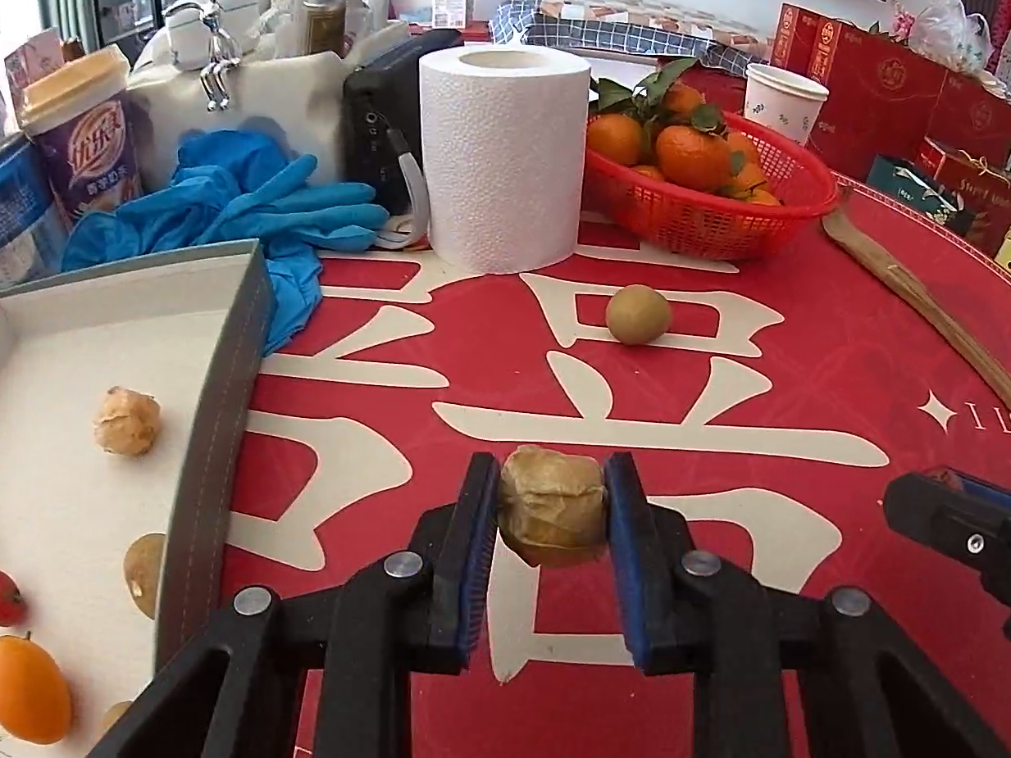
- right or left: where does the paper roll have to go to get to the paper cup?
A. left
B. right
- B
- If the grey-walled white tray near (x=226, y=374) stays put, which way does the paper roll go to reach it, right or left?
A. left
B. right
- A
- which way does the greenish-brown round fruit near (x=638, y=314) move in the image to get to the paper cup, up or down?
A. down
B. up
- B
- What vertical direction in the picture is the brownish husked fruit near (x=552, y=517) from the grey-walled white tray near (x=226, y=374), up or down?
A. down
B. up
- A
- From the viewpoint of the camera, is the grey-walled white tray near (x=226, y=374) to the right or left of the brownish husked fruit near (x=552, y=517)?
A. right
B. left
- B
- To put the paper roll at the greenish-brown round fruit near (x=638, y=314), which way in the frame must it move? Choose up or down.
A. up
B. down
- B
